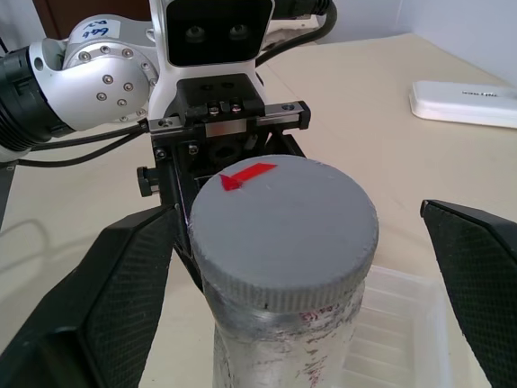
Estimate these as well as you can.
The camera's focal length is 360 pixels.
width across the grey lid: 0.05 metres
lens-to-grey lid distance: 0.08 metres
